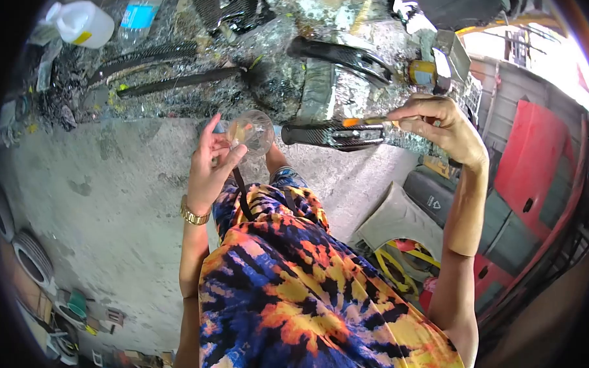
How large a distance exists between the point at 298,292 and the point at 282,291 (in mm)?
20

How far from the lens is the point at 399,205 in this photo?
1.886 metres

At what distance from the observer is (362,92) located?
0.365 metres

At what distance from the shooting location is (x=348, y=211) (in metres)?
1.924

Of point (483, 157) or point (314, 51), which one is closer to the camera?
point (483, 157)

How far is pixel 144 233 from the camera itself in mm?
1074

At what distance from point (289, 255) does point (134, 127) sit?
3.708 feet

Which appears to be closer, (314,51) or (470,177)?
(470,177)

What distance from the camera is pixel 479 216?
207 mm

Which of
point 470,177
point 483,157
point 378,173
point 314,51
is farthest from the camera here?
point 378,173

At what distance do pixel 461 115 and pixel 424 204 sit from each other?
2.099 metres

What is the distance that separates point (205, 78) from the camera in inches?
14.51

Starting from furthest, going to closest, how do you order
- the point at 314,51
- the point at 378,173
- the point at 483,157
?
the point at 378,173, the point at 314,51, the point at 483,157

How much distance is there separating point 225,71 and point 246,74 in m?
0.051

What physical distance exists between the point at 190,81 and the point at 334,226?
6.085 feet

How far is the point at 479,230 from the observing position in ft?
0.719

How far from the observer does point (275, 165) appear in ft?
3.092

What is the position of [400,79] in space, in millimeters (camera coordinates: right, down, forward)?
(391, -388, 592)

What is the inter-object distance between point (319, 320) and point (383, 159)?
186.0 centimetres

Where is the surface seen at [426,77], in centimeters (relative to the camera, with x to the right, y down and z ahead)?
(46.7, -37.7, 51.9)

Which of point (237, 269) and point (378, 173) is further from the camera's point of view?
point (378, 173)

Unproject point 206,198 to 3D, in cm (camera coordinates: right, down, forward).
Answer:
(-13.4, 2.2, 28.5)

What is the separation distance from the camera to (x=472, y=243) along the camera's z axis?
22.8 cm
